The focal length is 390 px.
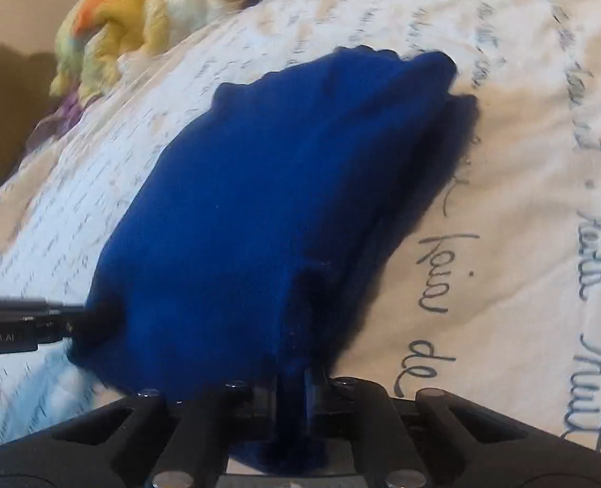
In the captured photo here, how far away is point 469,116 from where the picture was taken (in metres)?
0.206

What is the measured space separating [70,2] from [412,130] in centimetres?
248.4

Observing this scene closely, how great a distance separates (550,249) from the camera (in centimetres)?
14.5

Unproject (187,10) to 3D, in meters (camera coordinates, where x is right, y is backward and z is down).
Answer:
(-0.248, -0.749, -0.528)

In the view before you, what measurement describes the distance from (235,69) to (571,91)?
388mm

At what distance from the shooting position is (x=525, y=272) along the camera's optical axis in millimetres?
145

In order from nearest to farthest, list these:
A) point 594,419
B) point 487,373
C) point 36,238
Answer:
point 594,419, point 487,373, point 36,238

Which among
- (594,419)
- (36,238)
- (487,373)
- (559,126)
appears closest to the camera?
(594,419)

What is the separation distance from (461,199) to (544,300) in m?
0.067

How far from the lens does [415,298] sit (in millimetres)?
164

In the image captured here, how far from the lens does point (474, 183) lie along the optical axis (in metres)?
0.183

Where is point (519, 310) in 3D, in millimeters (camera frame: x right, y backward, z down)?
(86, -138, 25)

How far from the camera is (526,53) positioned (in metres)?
0.226

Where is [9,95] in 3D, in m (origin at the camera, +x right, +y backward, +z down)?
(-1.354, -1.394, -0.735)

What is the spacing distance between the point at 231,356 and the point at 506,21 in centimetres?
32.8

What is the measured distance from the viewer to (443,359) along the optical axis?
0.141m

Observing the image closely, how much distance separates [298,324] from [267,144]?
0.418 feet

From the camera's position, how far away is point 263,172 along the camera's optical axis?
21.5 centimetres

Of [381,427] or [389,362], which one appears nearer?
[381,427]

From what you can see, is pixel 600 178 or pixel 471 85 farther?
pixel 471 85

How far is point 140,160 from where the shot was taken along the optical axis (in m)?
0.429

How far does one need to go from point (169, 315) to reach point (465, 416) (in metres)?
0.160

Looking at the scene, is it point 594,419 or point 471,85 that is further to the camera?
point 471,85
